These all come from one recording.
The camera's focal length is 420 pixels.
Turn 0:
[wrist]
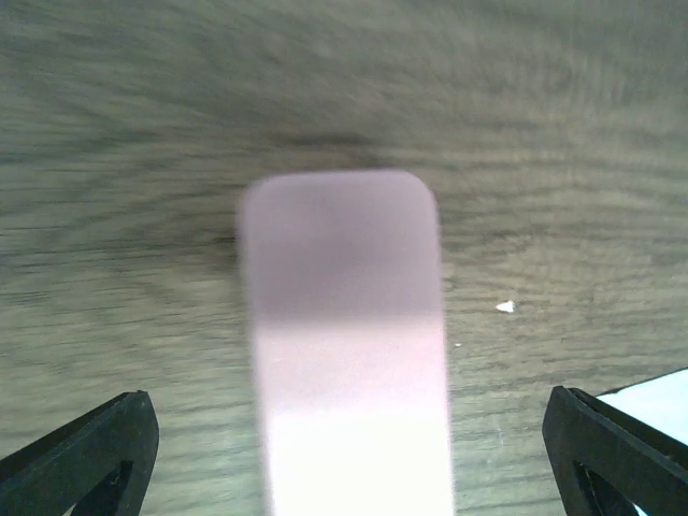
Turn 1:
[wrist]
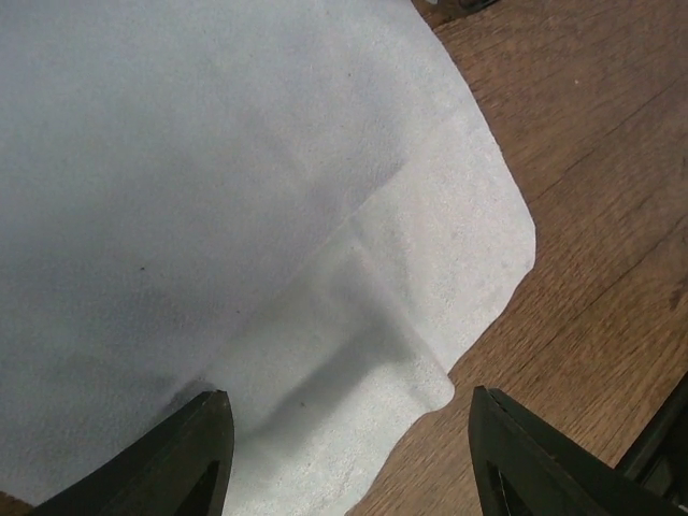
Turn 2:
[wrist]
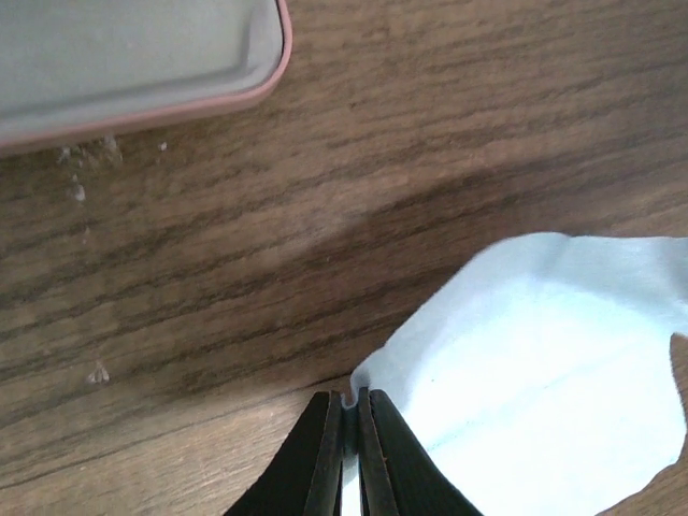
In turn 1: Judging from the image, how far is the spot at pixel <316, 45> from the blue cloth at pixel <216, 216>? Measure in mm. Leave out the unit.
46
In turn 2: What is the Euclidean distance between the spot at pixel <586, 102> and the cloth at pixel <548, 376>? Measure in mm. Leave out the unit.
92
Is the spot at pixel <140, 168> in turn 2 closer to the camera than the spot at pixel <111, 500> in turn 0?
No
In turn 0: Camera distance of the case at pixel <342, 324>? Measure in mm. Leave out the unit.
143
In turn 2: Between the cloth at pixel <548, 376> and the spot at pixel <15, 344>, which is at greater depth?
cloth at pixel <548, 376>
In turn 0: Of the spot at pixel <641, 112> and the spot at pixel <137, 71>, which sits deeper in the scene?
spot at pixel <641, 112>
